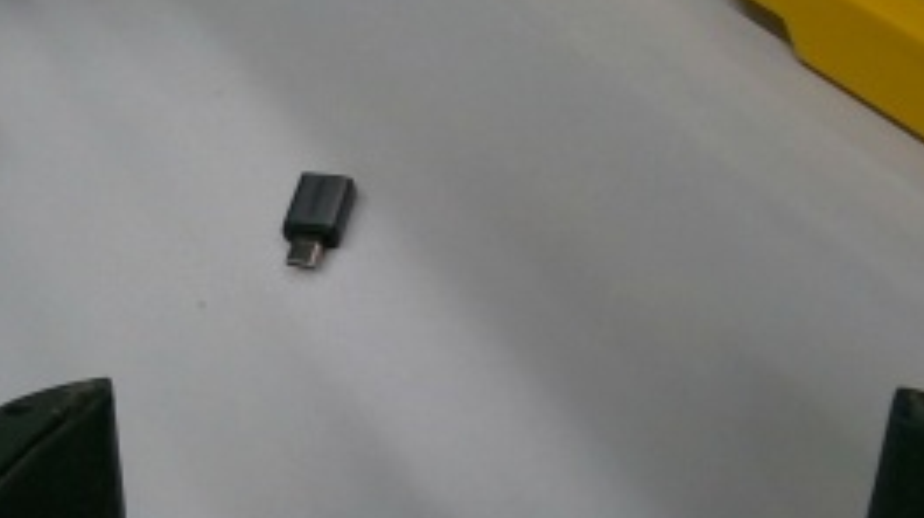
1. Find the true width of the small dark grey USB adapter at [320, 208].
Something like 1.5 cm.
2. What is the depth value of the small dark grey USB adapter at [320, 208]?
It's 19.1 cm away.
